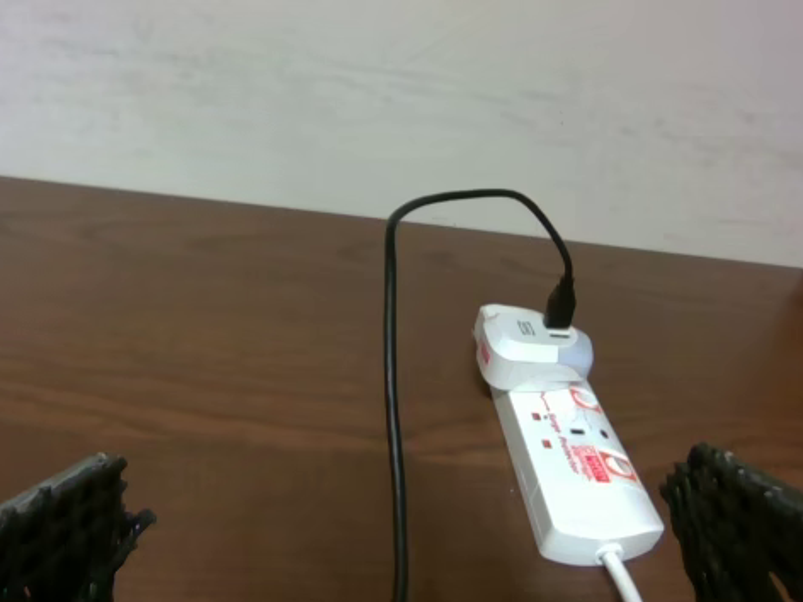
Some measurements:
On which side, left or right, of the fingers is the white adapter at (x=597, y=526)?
Right for the white adapter at (x=597, y=526).
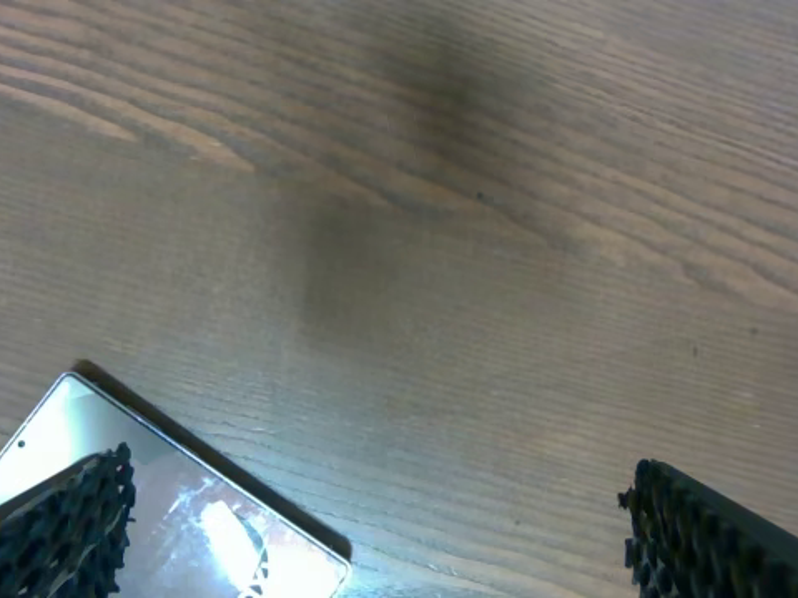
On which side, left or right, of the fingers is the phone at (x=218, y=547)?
Left for the phone at (x=218, y=547).
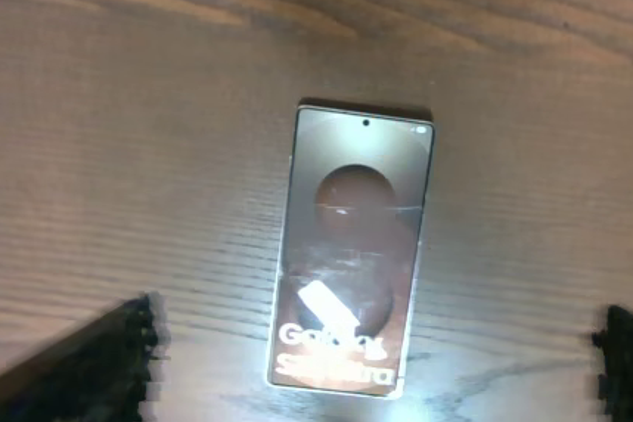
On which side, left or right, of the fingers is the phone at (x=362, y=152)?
Left for the phone at (x=362, y=152).
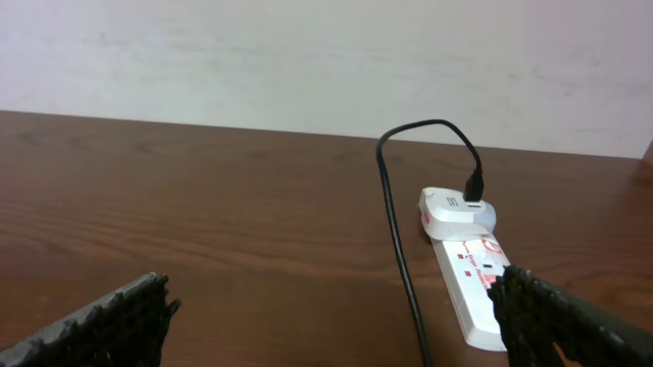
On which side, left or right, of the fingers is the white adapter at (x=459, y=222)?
Right for the white adapter at (x=459, y=222).
